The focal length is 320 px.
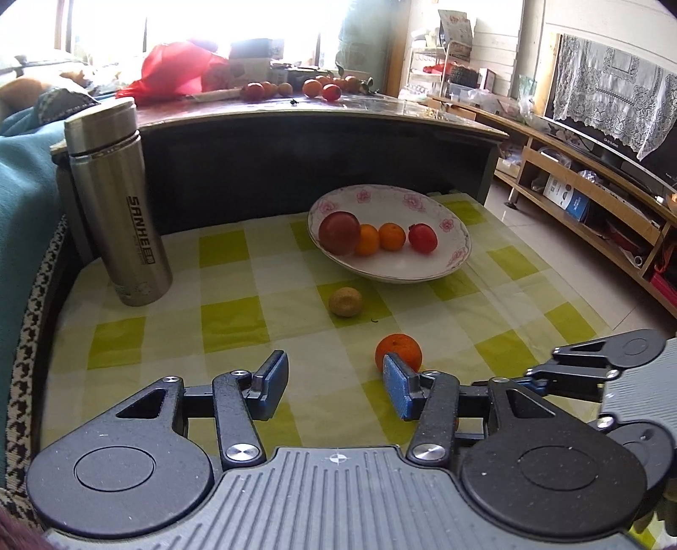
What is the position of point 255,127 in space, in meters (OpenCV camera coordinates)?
(-0.088, -0.169, 0.301)

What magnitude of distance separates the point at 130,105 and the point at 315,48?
8.819ft

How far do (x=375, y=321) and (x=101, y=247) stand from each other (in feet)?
0.840

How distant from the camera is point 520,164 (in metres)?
1.257

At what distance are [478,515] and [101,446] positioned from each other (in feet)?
0.263

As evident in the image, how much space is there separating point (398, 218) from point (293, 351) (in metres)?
0.230

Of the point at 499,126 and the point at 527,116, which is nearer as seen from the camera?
the point at 527,116

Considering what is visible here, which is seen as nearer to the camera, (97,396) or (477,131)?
(97,396)

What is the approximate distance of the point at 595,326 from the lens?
0.922 ft

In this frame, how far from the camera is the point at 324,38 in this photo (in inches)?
82.83

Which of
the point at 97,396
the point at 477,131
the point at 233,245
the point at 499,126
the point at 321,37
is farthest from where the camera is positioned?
the point at 321,37

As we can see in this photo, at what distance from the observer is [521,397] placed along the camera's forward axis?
0.082m

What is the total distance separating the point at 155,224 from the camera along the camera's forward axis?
25.1cm

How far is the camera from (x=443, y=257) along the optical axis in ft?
1.108

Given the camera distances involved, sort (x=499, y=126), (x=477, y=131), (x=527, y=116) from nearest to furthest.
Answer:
(x=477, y=131) < (x=527, y=116) < (x=499, y=126)

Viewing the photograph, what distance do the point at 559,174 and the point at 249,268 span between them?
4.179ft

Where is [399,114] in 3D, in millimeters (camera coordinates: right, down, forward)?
(78, -217, 354)

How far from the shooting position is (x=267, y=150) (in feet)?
1.077

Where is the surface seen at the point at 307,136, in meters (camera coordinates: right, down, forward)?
(-0.034, -0.171, 0.334)

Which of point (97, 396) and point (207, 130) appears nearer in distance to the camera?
point (97, 396)

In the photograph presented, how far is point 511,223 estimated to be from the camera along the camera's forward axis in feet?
3.868

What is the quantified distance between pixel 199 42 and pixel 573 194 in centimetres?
138.7

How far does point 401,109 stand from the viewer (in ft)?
1.421
